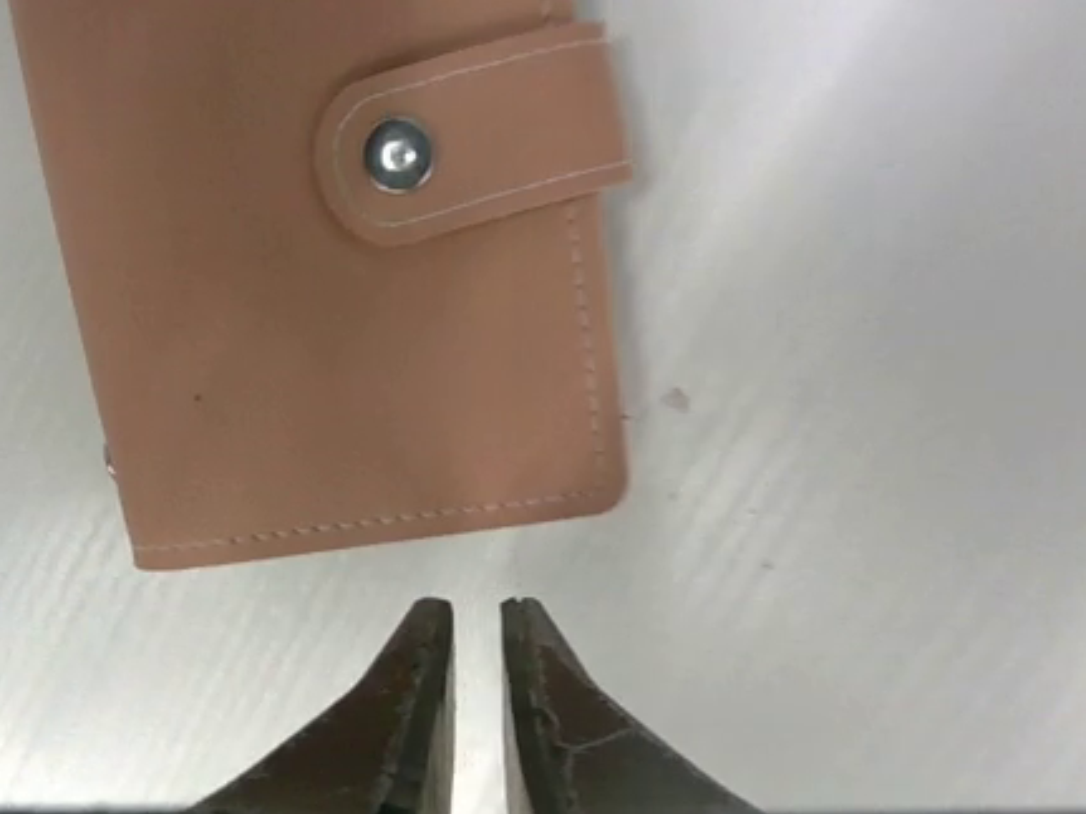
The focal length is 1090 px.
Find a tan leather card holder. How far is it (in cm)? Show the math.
Pixel: (293, 44)
Opposite edges: (59, 231), (626, 157)
Apparent size = √((626 - 59)² + (231 - 157)²) = 572 px
True size ≈ 8.0 cm
Depth = focal length · true size / apparent size = 1090 · 8.0 / 572 = 15.2 cm
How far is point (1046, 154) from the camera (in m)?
0.158
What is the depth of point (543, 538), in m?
0.175
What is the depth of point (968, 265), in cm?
16.2
